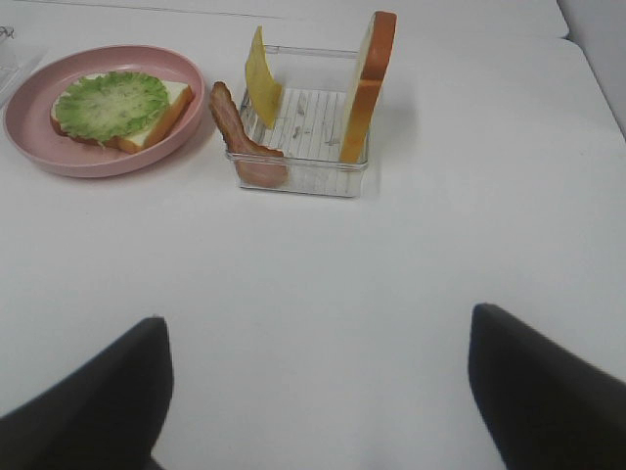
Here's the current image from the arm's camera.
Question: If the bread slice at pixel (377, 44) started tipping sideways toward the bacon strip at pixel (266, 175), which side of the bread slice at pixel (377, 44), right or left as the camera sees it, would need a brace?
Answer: Left

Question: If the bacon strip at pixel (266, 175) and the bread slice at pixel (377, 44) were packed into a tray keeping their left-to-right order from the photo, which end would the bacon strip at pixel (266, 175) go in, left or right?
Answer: Left

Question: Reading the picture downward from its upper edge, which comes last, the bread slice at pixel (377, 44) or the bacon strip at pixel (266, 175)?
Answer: The bacon strip

